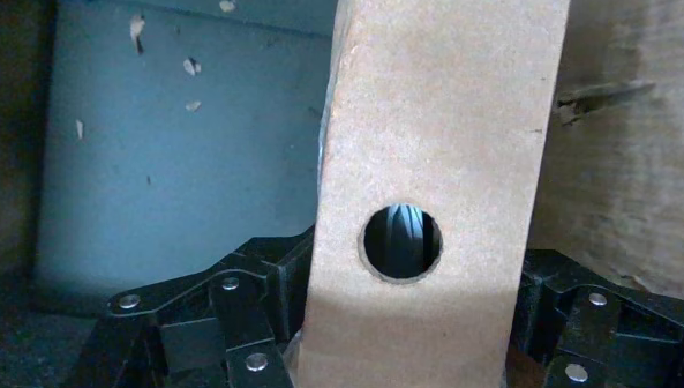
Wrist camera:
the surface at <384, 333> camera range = 124 mm
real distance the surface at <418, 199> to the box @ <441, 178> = 7 mm
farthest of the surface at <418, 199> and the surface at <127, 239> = The surface at <127, 239>
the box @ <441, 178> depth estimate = 119 mm
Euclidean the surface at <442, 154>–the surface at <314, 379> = 65 mm
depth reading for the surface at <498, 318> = 122 mm
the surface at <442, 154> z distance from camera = 118 mm
